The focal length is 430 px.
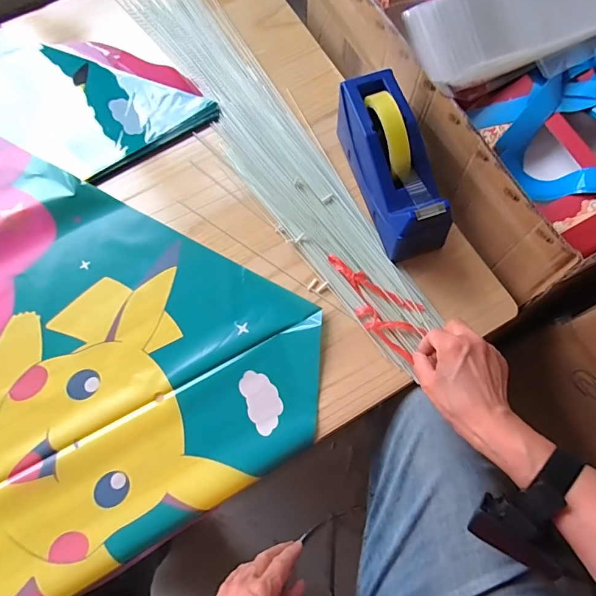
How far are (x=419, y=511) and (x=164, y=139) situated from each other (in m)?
0.56

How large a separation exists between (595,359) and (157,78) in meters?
0.66

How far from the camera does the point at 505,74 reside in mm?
474

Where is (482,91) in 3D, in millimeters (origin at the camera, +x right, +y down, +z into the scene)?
(215, -241, 487)

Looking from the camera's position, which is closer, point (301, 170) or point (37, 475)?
point (37, 475)

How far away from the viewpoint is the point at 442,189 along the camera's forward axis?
0.54 metres

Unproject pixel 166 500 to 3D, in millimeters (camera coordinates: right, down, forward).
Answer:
(-135, 210, 468)

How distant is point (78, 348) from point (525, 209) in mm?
517

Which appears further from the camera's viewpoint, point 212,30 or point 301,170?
point 212,30

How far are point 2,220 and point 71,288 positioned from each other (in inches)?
5.17

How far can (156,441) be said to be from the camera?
1.594 ft

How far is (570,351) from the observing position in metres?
0.50

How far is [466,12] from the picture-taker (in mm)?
471

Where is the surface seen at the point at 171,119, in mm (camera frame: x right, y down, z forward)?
(-173, -247, 608)

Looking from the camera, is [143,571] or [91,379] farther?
[143,571]

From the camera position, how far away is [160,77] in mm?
618

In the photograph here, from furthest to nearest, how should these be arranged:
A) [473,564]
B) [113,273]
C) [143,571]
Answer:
[143,571] > [113,273] > [473,564]

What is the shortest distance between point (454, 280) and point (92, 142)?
1.718 ft

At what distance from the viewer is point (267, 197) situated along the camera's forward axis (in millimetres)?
560

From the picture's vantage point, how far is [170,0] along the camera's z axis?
0.68 meters

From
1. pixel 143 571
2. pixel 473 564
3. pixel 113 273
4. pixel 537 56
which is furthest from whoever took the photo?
pixel 143 571

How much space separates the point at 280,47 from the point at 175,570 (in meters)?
0.95

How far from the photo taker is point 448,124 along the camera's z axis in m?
0.48
